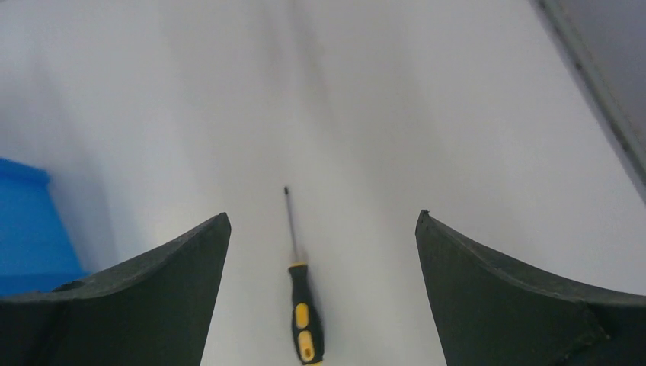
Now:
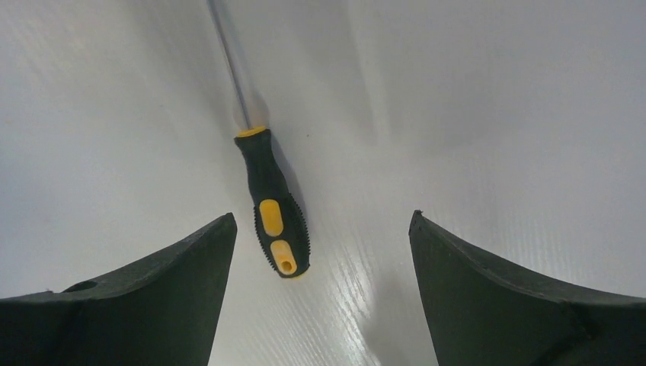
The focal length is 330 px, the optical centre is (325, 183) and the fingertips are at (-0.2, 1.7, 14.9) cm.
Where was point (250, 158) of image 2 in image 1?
[294, 279]
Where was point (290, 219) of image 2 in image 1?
[313, 318]
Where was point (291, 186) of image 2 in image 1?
[316, 304]
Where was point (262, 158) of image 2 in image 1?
[302, 278]
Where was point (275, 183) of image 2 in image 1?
[307, 295]
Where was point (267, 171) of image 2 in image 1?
[303, 286]
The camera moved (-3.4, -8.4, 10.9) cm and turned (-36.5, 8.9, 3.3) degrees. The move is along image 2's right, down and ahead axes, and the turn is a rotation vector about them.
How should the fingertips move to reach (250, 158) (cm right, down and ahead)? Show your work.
Same point in image 1: (294, 279)
Lens distortion: small
Corrected for the turn = (294, 279) rotated by (36.5, -8.9, -3.3) degrees = (237, 64)
Parallax in y = 64 − 158 = -94 px
Pixels from centre = 64 − 183 = -119 px
Depth = (focal length × move down − pixels from centre × move ahead) / parallax = (330 × (-8.4) − (-119) × 10.9) / (-94) = (-2772 − (-1297.1)) / (-94) = -1474.9 / (-94) = 15.7 cm
Right of the camera = (x − centre x) × depth / focal length = (250 − 325) × 15.7 / 330 = -3.6 cm
Down from the camera = (y − centre y) × depth / focal length = (158 − 183) × 15.7 / 330 = -1.2 cm
Offset = (right, down, depth) − fingertips = (-3.6, -1.2, 15.7) − (-0.2, 1.7, 14.9) = (-3.4, -2.9, 0.8) cm
Between the fingers? no
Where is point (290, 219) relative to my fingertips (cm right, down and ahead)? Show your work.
Same point in image 1: (313, 318)
Lens distortion: small
Corrected for the turn = (313, 318) rotated by (36.5, -8.9, -3.3) degrees = (262, 101)
Parallax in y = 101 − 219 = -118 px
Pixels from centre = 101 − 183 = -82 px
Depth = (focal length × move down − pixels from centre × move ahead) / parallax = (330 × (-8.4) − (-82) × 10.9) / (-118) = (-2772 − (-893.8)) / (-118) = -1878.2 / (-118) = 15.9 cm
Right of the camera = (x − centre x) × depth / focal length = (290 − 325) × 15.9 / 330 = -1.7 cm
Down from the camera = (y − centre y) × depth / focal length = (219 − 183) × 15.9 / 330 = 1.7 cm
Offset = (right, down, depth) − fingertips = (-1.7, 1.7, 15.9) − (-0.2, 1.7, 14.9) = (-1.5, 0.0, 1.0) cm
Between the fingers? maybe
